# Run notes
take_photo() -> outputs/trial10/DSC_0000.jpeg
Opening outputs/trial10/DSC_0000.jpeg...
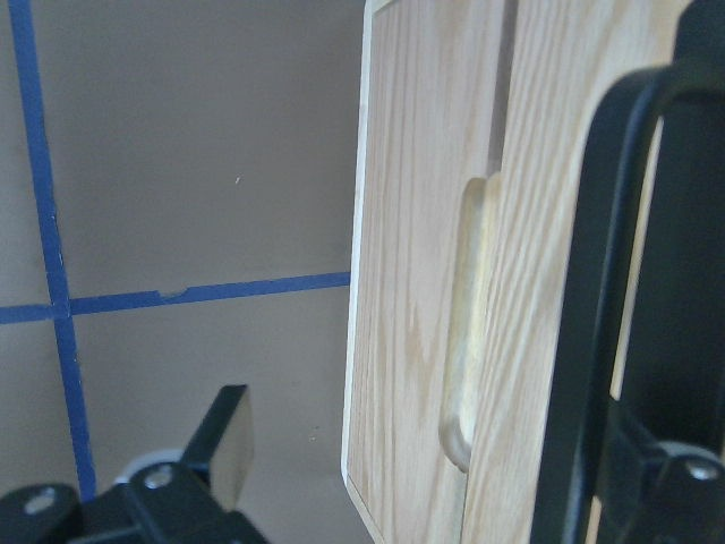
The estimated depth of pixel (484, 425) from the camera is 21.4 cm.
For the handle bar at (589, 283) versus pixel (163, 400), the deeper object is pixel (163, 400).
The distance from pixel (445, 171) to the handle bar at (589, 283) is 13.2 cm.
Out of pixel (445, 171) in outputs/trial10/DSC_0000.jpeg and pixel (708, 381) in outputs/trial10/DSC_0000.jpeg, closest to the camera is pixel (708, 381) in outputs/trial10/DSC_0000.jpeg.
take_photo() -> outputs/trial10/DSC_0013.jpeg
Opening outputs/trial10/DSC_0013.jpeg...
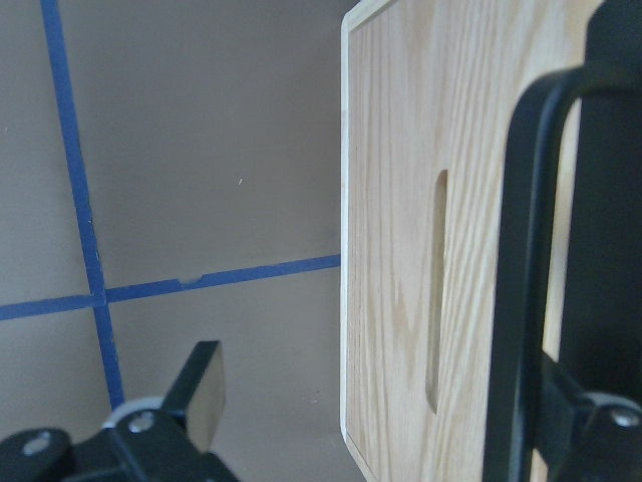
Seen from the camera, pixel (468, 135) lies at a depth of 20.3 cm.
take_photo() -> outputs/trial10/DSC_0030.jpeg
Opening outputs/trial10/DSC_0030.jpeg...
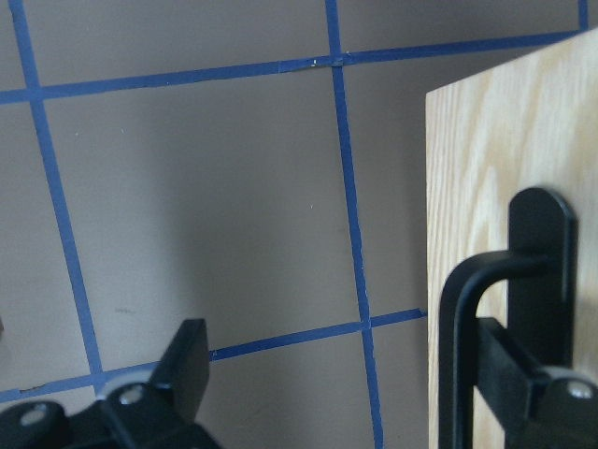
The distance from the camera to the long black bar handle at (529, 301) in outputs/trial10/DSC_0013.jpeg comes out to 12.1 cm.
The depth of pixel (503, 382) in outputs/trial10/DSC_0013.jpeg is 13.0 cm.
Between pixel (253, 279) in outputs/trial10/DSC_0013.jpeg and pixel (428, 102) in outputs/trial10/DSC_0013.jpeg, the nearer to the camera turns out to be pixel (428, 102) in outputs/trial10/DSC_0013.jpeg.
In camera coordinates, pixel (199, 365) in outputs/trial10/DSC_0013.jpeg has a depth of 12.7 cm.
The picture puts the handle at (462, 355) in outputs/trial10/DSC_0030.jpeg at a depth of 13.9 cm.
